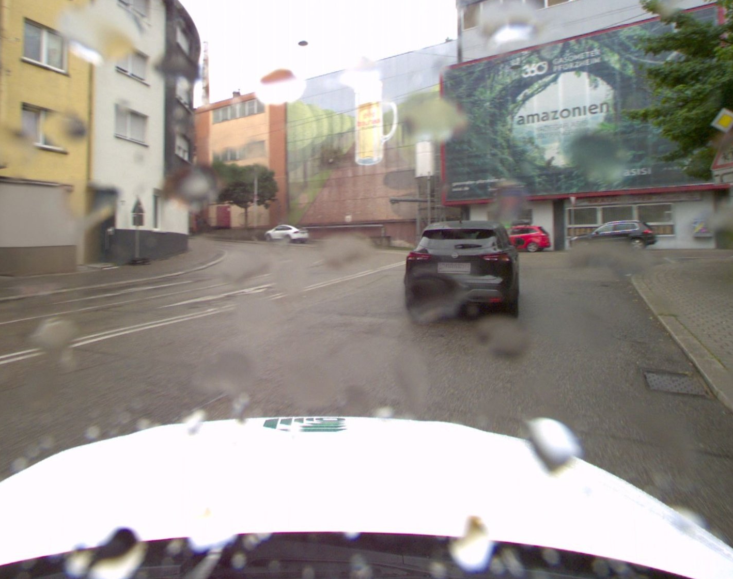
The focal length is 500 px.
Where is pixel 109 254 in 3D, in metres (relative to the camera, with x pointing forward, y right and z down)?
(19.61, -10.79, -1.38)

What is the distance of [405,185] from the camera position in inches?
1878

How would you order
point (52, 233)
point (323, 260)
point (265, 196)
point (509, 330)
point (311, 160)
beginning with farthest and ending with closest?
1. point (311, 160)
2. point (265, 196)
3. point (323, 260)
4. point (52, 233)
5. point (509, 330)

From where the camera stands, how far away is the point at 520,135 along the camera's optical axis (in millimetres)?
33833

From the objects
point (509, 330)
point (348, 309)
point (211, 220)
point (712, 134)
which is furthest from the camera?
point (211, 220)

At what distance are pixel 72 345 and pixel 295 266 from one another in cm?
1241

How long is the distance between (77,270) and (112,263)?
1.81m

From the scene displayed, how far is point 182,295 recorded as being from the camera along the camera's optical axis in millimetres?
11702

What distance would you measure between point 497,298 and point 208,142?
6008cm

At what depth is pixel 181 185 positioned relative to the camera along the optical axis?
25.2 m

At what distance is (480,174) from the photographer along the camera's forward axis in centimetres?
3536

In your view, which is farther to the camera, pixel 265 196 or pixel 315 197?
pixel 315 197

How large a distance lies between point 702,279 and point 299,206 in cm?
4532

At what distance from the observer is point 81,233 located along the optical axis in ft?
59.0

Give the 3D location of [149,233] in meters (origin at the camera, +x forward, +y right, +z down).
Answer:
(21.47, -9.93, -2.46)

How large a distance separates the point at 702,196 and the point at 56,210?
32977 mm

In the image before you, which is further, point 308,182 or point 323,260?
point 308,182

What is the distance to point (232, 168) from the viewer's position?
47694 millimetres

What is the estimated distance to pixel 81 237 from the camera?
18.0 metres

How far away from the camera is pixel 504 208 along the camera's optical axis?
103ft

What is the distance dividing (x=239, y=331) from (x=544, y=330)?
436 cm

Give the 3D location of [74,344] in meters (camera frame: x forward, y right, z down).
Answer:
(6.52, -4.03, 0.76)
